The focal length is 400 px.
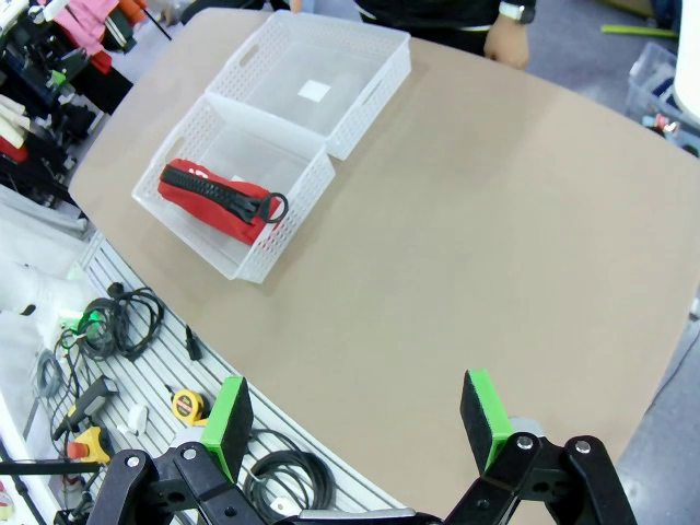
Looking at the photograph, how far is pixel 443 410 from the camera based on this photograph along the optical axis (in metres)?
0.429

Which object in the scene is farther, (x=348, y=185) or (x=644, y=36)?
(x=644, y=36)

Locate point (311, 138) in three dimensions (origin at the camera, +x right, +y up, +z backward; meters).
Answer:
(-0.052, 0.174, -0.506)

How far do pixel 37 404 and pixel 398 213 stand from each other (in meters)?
1.126

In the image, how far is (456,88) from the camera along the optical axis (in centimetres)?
54.0

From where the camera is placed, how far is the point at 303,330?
51.0 cm

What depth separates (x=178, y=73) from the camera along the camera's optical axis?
77.8cm

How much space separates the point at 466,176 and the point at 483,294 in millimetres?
159

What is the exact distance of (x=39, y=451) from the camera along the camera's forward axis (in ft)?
2.668

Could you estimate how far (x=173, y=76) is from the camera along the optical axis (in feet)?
2.570

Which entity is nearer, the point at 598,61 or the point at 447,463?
the point at 447,463

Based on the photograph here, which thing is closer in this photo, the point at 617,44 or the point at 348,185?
the point at 348,185

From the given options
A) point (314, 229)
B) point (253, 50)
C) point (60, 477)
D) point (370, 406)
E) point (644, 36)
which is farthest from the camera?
point (644, 36)

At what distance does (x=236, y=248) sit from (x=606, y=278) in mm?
505

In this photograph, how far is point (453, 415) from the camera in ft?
1.391

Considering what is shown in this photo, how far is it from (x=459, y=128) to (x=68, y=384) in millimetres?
985

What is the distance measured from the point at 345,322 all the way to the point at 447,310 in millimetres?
128

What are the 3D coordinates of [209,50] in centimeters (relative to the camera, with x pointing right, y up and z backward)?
(-31.8, 49.5, -76.7)

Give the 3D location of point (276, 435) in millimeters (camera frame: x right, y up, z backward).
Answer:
(-123, -276, -618)

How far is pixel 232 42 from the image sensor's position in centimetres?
74.8

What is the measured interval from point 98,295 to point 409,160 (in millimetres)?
801

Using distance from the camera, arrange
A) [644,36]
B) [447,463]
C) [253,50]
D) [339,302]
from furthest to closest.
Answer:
[644,36] → [253,50] → [339,302] → [447,463]

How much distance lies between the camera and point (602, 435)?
36.0cm
